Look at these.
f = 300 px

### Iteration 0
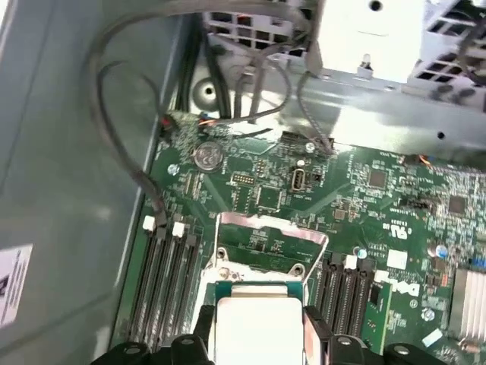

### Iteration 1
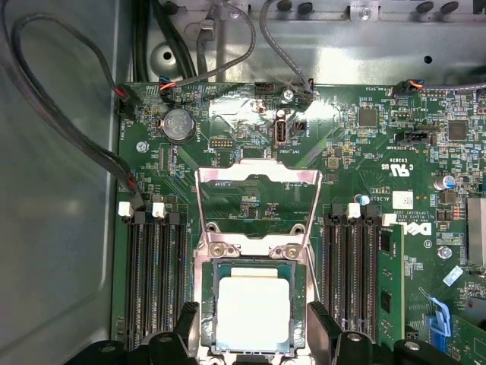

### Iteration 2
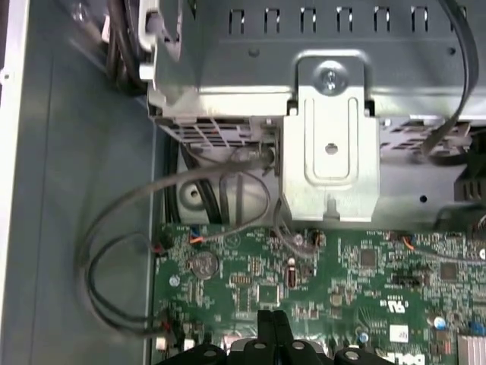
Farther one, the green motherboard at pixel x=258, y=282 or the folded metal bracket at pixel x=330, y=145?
the green motherboard
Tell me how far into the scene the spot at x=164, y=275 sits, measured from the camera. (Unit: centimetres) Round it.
about 23 cm
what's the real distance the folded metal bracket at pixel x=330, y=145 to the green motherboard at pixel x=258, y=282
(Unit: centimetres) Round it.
about 12 cm
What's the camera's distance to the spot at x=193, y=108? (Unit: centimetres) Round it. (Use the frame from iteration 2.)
about 16 cm
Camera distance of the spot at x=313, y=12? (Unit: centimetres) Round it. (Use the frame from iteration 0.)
about 16 cm
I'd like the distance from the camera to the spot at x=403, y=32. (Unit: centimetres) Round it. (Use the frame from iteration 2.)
about 15 cm
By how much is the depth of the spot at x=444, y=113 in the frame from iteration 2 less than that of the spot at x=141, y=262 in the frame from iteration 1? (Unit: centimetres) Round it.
4 cm
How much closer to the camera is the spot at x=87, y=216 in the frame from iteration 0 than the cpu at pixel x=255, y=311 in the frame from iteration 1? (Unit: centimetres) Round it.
3 cm
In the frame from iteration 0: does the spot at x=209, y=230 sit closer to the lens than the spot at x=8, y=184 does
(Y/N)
N
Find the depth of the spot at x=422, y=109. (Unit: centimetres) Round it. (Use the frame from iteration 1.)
about 19 cm
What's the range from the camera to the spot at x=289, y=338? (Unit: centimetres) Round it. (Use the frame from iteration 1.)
about 18 cm
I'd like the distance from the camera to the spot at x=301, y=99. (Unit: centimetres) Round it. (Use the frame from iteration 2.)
about 15 cm
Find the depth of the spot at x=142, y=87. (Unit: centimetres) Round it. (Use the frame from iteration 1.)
about 20 cm
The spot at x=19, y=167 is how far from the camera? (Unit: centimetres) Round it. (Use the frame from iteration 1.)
about 12 cm
